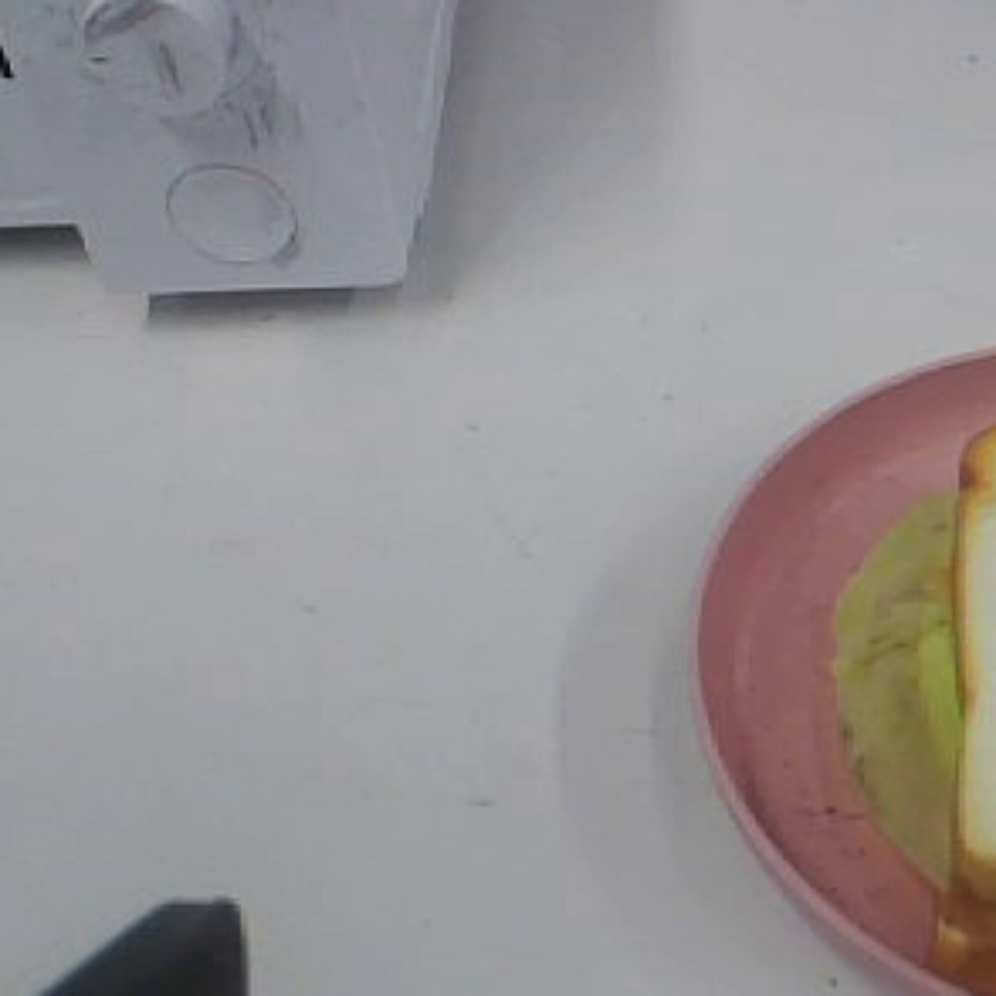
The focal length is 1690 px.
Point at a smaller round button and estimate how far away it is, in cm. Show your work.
Location: (235, 211)
Edge pixels: (171, 215), (296, 215)
Span in pixels = 296 - 171 = 125 px
True span ≈ 3.6 cm
Distance from the camera = focal length · true span / span in pixels = 1690 · 3.6 / 125 = 48.7 cm
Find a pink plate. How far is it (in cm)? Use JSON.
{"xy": [875, 455], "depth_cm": 46.4}
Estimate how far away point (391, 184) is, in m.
0.495
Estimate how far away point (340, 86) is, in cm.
46.4
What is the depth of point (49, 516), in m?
0.486
